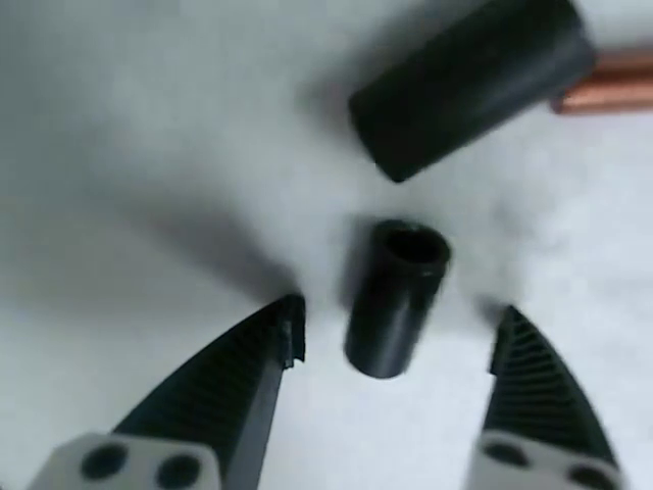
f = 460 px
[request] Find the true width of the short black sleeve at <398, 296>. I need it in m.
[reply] 0.016
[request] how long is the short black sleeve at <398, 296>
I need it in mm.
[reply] 37
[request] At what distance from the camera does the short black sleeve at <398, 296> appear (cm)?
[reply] 9.4
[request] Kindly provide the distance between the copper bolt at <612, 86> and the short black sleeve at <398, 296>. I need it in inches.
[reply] 2.0
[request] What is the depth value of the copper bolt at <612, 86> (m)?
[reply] 0.071
